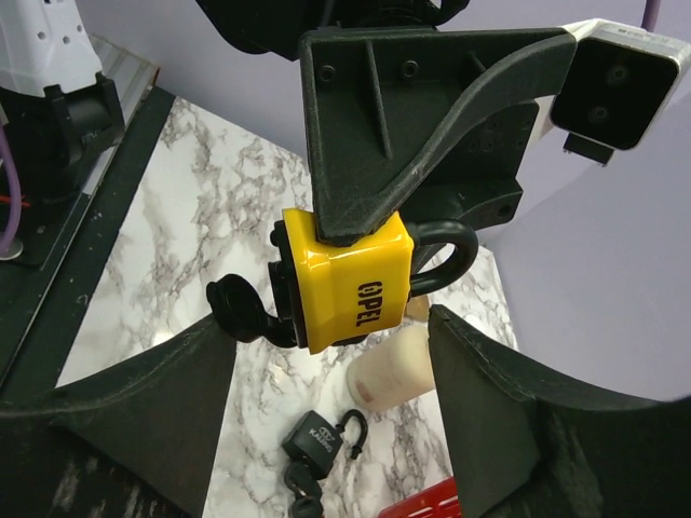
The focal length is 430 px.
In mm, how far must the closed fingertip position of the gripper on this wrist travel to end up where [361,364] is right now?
391

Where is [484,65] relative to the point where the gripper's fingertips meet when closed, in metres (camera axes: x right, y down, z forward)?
(0.057, -0.093, 0.008)

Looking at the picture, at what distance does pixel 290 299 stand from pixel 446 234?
5.0 centimetres

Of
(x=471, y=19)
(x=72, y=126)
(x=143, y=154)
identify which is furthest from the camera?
(x=471, y=19)

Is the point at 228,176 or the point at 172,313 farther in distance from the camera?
the point at 228,176

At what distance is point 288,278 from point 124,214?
17.89 inches

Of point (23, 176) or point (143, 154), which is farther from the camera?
point (143, 154)

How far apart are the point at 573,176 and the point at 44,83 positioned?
850 millimetres

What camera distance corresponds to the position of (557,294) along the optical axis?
78.9cm

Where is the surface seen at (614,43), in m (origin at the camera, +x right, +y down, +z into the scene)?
(0.107, -0.087, 0.168)

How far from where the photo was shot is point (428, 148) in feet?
0.423

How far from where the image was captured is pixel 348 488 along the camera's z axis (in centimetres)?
46.8

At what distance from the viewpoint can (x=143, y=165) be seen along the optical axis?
0.542m

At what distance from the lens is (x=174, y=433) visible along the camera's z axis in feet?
0.313

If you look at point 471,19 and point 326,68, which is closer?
point 326,68

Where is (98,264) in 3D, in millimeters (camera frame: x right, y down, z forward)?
(-264, 4, 444)

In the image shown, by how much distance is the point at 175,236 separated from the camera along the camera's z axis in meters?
0.511

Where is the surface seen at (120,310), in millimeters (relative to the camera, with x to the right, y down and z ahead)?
(-232, 50, 429)

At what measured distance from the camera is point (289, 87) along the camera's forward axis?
669 millimetres

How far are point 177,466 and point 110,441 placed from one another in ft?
0.108

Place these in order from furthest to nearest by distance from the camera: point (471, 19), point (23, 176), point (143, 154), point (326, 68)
1. point (471, 19)
2. point (143, 154)
3. point (23, 176)
4. point (326, 68)

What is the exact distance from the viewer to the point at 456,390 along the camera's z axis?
0.114 metres

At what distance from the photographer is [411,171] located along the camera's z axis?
124 millimetres

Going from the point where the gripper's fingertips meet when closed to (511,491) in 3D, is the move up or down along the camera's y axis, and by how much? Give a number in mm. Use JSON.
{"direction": "down", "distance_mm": 23}

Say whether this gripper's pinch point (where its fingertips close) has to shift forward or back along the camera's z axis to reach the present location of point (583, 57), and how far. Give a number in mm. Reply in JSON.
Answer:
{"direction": "forward", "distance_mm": 29}

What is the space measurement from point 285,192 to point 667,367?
0.619 m

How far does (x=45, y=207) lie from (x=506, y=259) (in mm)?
819
